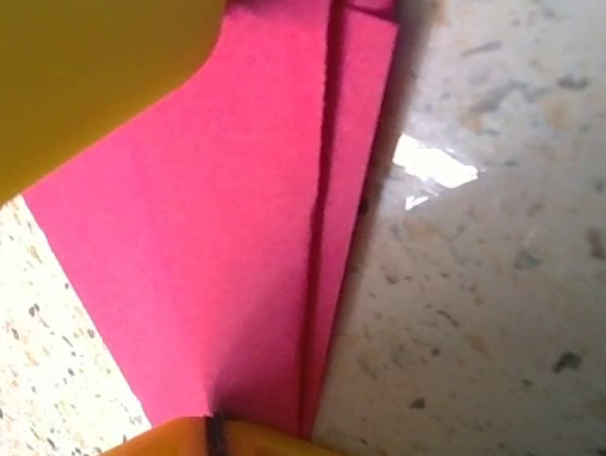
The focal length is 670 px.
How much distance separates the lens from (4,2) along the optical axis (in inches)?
1.36

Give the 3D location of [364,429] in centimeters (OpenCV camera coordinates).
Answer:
(0.7, 2.2, 7.7)

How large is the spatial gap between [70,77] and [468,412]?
0.159 feet

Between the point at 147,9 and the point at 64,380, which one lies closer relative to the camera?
the point at 147,9

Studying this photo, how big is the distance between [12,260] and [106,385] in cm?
2.8

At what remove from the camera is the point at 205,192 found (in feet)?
0.236

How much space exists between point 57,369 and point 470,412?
82 mm

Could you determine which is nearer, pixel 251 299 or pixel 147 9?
pixel 147 9

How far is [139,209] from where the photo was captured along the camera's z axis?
0.081 m

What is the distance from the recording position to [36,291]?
113mm

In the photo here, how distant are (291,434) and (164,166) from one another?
0.037 m

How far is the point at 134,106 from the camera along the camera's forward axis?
5.0cm

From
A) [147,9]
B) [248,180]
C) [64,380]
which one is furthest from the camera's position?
[64,380]

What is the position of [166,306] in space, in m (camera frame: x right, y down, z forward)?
(-0.018, 0.010, 0.086)

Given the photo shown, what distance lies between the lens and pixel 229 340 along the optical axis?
0.081 m

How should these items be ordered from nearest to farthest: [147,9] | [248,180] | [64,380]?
[147,9] < [248,180] < [64,380]

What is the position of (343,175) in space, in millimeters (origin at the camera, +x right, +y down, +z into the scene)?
(4, -5, 62)

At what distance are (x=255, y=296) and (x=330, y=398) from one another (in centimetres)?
1.5

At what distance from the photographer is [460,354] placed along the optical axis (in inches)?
2.56

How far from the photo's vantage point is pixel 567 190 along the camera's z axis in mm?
53

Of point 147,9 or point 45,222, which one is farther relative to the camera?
point 45,222

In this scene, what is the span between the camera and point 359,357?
0.073m
